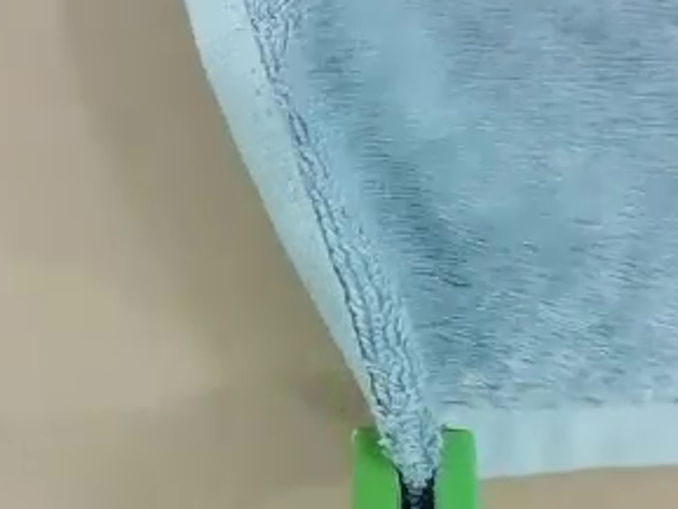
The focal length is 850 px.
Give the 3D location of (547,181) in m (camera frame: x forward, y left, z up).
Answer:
(0.147, -0.037, 0.013)

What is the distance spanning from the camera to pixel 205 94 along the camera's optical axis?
156 mm

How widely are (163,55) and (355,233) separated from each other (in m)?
0.049

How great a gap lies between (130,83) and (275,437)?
0.083m

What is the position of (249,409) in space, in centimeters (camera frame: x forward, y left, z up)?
(18.4, 2.0, -3.4)

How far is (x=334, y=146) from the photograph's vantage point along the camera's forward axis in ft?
0.476

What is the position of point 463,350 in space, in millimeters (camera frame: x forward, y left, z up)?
(158, -23, -18)

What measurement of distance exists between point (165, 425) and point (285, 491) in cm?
3.2

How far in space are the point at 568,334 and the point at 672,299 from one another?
21mm

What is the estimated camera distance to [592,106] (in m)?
0.142

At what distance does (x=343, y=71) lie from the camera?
0.141 meters

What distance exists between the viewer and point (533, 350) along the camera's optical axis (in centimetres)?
15.8

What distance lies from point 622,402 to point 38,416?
128mm

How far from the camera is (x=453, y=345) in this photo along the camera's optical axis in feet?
0.519

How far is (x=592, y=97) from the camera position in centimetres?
14.2

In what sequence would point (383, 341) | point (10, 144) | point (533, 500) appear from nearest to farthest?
1. point (383, 341)
2. point (10, 144)
3. point (533, 500)

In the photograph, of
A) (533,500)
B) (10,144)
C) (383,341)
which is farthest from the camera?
(533,500)

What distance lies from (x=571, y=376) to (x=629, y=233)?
31 millimetres

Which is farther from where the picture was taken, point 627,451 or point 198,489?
point 198,489

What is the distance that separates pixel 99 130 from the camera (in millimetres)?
159

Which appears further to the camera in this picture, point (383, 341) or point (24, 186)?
point (24, 186)

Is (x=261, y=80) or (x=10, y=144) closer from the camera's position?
(x=261, y=80)

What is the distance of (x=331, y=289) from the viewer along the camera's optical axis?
139 millimetres
